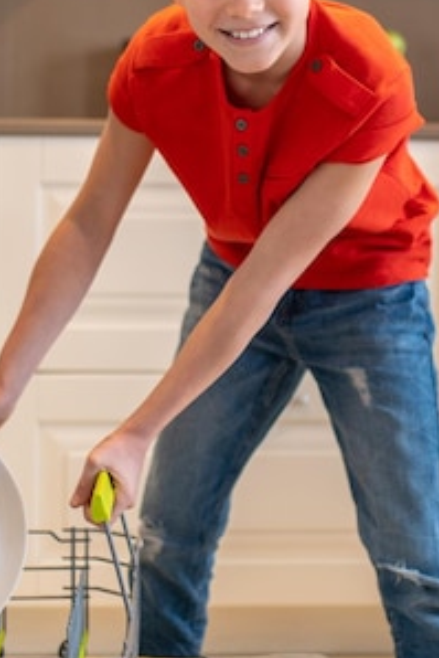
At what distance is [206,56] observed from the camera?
155 cm

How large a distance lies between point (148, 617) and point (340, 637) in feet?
2.87

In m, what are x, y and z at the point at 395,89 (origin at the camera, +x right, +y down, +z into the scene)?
(0.16, -0.22, 1.53)

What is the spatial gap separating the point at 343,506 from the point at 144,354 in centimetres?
37

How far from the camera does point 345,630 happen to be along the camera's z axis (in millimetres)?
2575

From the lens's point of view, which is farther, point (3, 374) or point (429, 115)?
point (429, 115)

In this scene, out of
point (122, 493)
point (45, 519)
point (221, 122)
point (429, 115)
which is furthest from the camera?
point (429, 115)

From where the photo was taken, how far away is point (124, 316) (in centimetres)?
246

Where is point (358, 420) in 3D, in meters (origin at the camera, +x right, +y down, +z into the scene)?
(0.14, 0.09, 1.65)

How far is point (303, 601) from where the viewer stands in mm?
2496

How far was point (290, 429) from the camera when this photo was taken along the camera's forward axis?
247 centimetres

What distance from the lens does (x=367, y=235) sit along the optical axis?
1666mm

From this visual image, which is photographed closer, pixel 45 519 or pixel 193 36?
pixel 193 36

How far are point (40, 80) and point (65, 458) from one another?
81cm

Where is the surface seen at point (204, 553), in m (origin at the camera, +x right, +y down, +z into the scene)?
(-0.02, 0.23, 1.75)

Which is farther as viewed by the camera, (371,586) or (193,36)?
(371,586)

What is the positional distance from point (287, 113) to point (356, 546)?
43.6 inches

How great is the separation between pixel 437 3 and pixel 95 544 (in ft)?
4.00

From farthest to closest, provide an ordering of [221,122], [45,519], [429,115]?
[429,115] → [45,519] → [221,122]

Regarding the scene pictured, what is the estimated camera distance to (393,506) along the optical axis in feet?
5.32

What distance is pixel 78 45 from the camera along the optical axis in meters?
2.97

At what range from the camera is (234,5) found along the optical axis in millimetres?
1384

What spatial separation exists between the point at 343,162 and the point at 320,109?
51mm
